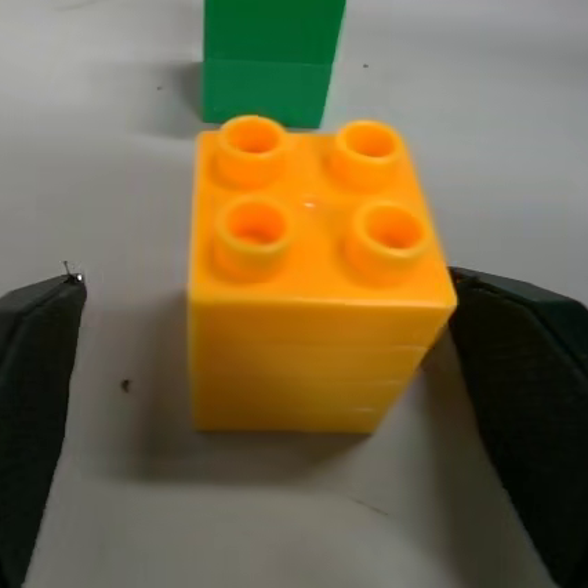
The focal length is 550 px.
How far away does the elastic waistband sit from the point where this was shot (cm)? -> I don't see an elastic waistband.
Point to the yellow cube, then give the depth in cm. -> (318,276), 6.7 centimetres
